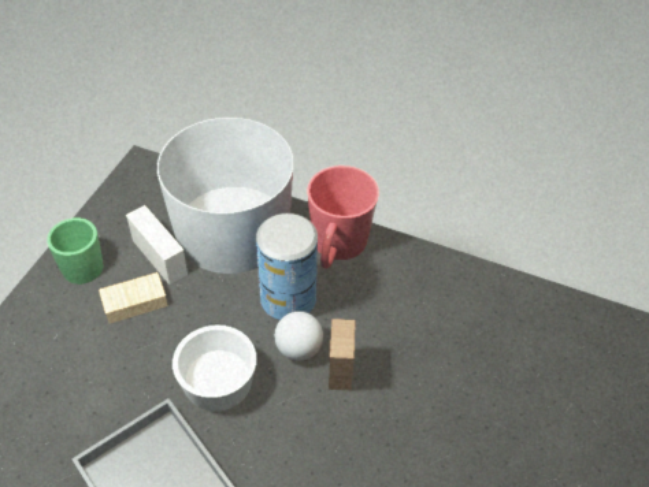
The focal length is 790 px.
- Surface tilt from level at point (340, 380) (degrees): 90
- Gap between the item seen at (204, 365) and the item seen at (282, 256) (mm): 57
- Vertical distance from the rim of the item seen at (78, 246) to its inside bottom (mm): 55
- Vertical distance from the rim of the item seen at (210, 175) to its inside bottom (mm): 115
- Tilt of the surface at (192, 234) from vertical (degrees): 4
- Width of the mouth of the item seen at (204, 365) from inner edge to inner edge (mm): 78
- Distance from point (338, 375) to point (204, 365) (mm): 152
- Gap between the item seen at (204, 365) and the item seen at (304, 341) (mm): 29
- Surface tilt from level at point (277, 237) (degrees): 0
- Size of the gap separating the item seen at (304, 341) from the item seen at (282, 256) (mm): 10
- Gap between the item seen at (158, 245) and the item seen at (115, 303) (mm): 8
